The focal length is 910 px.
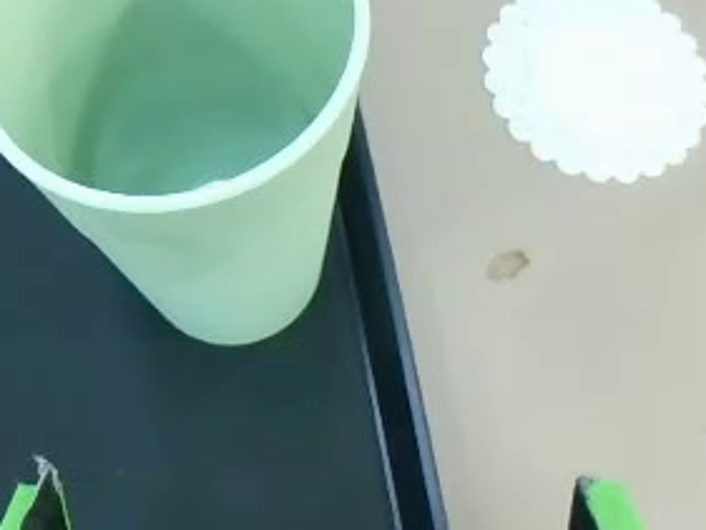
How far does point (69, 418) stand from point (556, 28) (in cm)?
24.6

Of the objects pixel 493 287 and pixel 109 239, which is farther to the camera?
pixel 493 287

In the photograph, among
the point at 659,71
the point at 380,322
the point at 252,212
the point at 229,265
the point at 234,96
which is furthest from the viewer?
the point at 659,71

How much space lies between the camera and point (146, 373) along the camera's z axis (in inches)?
12.44

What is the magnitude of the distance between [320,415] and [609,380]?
10.5cm

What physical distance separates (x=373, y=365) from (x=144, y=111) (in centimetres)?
11.7

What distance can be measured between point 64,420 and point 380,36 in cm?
19.4

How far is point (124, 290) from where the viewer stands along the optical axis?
32.4cm

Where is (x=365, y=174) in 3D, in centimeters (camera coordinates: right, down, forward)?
(0.5, -3.3, 32.8)

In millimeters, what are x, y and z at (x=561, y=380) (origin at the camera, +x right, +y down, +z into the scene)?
(75, 41, 321)

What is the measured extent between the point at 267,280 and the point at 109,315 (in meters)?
0.100

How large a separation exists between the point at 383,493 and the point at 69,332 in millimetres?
126

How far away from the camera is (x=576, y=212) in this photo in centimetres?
34.0

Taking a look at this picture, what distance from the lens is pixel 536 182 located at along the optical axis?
0.343m

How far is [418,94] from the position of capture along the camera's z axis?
0.354 m

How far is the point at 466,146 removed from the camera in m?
0.347

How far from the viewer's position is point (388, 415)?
1.022 ft

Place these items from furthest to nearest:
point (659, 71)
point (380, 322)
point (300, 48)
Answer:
point (659, 71)
point (380, 322)
point (300, 48)

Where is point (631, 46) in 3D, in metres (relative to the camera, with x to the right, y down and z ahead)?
(0.117, -0.091, 0.362)

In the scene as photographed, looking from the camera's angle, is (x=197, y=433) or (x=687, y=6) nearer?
(x=197, y=433)

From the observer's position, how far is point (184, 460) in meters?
0.308

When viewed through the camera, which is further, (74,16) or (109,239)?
(74,16)

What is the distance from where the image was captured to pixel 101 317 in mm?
321
